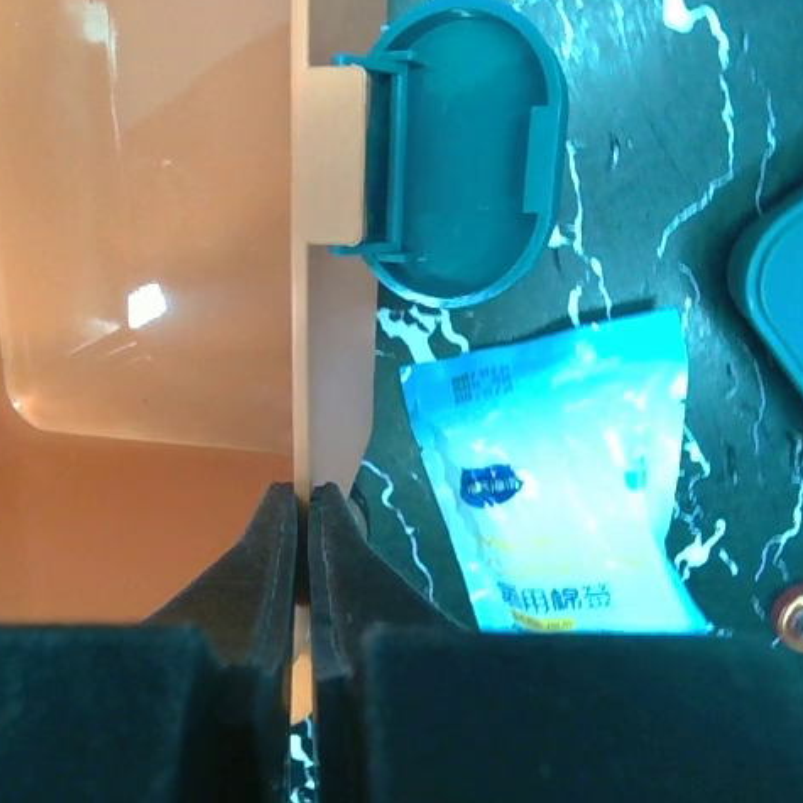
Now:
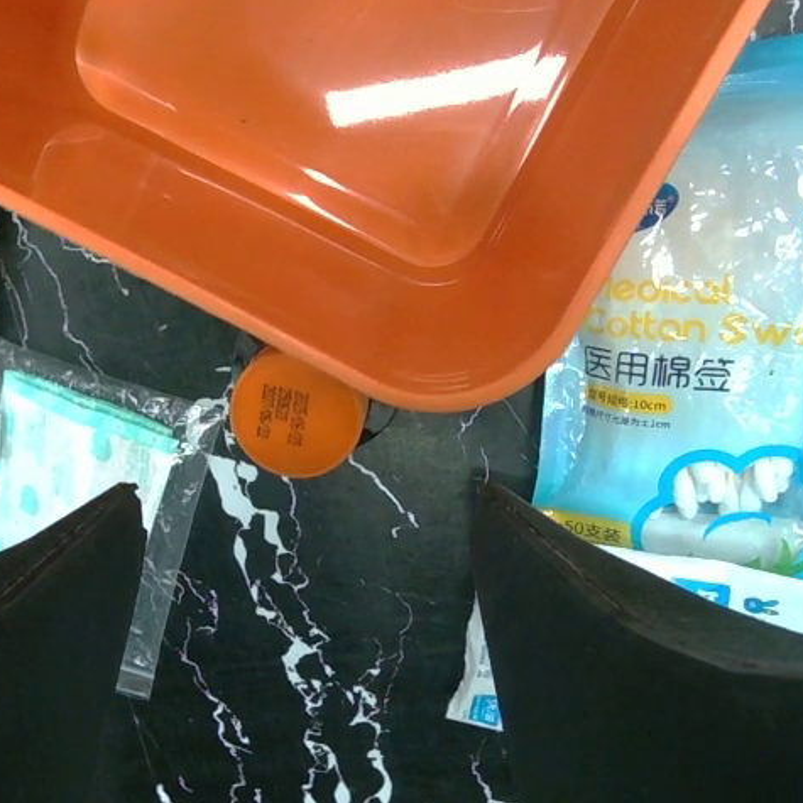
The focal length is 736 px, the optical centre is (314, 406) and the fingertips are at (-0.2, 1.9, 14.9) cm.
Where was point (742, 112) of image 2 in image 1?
[555, 403]
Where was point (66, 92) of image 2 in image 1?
[14, 437]
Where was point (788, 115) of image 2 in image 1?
[585, 398]
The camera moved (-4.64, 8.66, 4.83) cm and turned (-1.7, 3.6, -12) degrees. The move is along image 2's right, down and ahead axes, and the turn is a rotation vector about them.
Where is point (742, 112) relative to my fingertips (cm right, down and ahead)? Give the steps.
In image 1: (555, 403)
Lens distortion: small
Corrected for the turn = (555, 403) rotated by (1.7, -3.6, 12) degrees = (503, 426)
Parallax in y = 426 − 112 = 314 px
Pixels from centre = 426 − 406 = 20 px
Depth = (focal length × move down − pixels from centre × move ahead) ÷ parallax = (736 × 8.66 − 20 × 4.83) ÷ 314 = (6373.76 − 96.6) ÷ 314 = 6277.16 ÷ 314 = 20.0 cm
Right of the camera ≈ 11.8 cm
Down from the camera ≈ -8.1 cm
Offset = (right, down, depth) − fingertips = (11.8, -8.1, 20.0) − (-0.2, 1.9, 14.9) = (12.0, -10.0, 5.1) cm
Would the fingertips close on that exact spot? no
